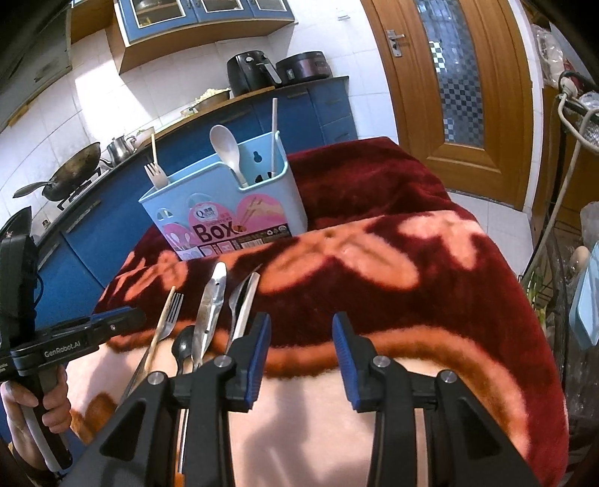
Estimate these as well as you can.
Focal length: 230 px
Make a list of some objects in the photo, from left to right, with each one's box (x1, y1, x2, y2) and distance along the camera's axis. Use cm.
- silver kettle: [107, 136, 134, 167]; 72.3 cm
- metal fork: [119, 293, 183, 405]; 21.3 cm
- light blue plastic box: [139, 131, 307, 260]; 20.6 cm
- metal fork: [144, 162, 169, 190]; 26.0 cm
- wooden chopstick: [144, 286, 176, 375]; 20.1 cm
- black spoon: [171, 325, 195, 375]; 16.8 cm
- silver knife: [192, 262, 226, 370]; 20.0 cm
- white plastic spoon: [210, 125, 248, 188]; 23.0 cm
- black air fryer: [227, 51, 282, 96]; 85.8 cm
- black rice cooker: [276, 51, 332, 85]; 97.8 cm

